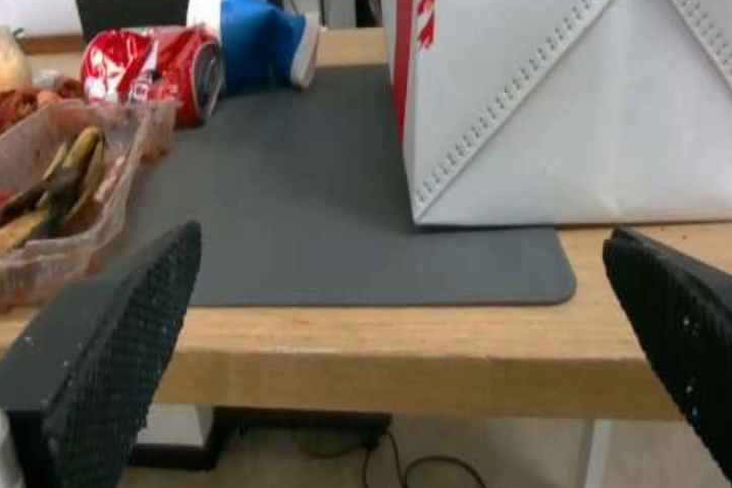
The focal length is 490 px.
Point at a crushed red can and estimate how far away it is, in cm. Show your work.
Location: (159, 63)
Edges: (81, 76), (223, 76)
Apparent span = 223 - 81 = 142 px
Actual span ≈ 13.0 cm
Distance from the camera = focal length × actual span / apparent span = 490 × 13.0 / 142 = 44.9 cm
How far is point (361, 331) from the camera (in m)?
0.181
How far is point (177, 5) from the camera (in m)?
0.712
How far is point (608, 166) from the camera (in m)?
0.220
